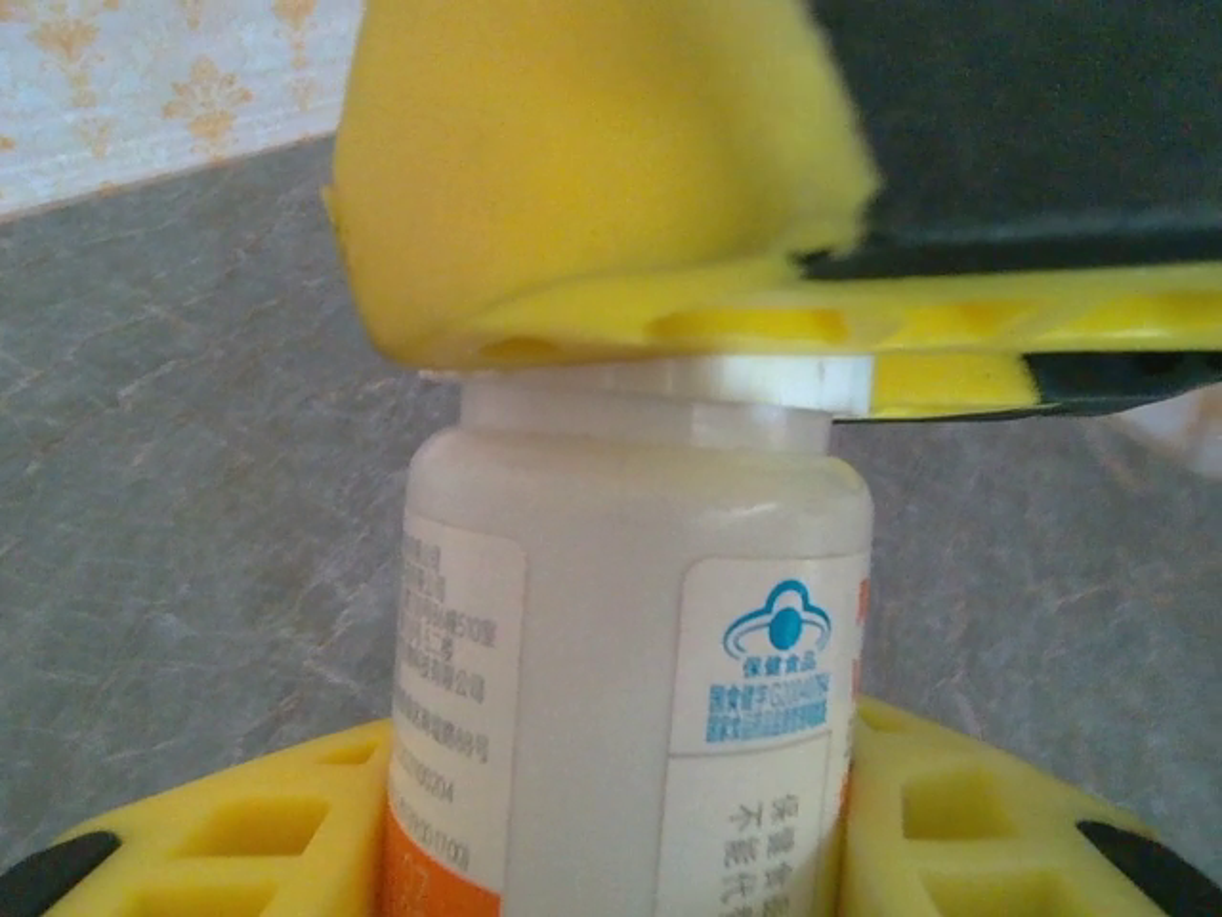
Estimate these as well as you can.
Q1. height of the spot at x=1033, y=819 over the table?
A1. Roughly 22.9 centimetres.

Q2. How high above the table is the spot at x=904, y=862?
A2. Roughly 22.8 centimetres.

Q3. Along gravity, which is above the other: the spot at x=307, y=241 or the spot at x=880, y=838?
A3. The spot at x=880, y=838.

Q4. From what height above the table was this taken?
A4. Roughly 28.3 centimetres.

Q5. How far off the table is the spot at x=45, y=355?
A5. Roughly 0.0 centimetres.

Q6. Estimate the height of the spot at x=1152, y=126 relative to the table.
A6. Roughly 27.6 centimetres.

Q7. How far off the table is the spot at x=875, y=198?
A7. Roughly 27.1 centimetres.

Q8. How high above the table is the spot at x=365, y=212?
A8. Roughly 25.3 centimetres.

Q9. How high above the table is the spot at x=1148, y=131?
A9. Roughly 27.6 centimetres.

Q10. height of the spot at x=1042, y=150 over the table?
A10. Roughly 27.4 centimetres.

